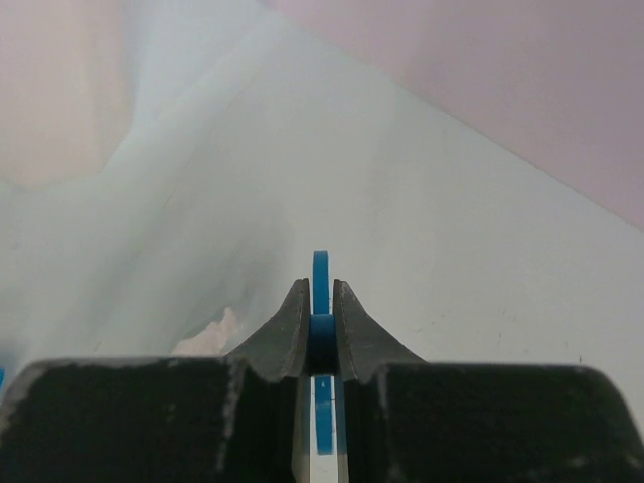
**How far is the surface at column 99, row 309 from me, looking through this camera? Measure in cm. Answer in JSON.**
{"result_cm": 34.2}

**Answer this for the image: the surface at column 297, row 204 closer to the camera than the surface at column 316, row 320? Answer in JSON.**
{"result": false}

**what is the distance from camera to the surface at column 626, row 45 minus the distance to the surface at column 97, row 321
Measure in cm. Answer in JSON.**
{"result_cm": 5.4}

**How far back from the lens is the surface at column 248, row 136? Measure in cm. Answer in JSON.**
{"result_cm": 44.6}

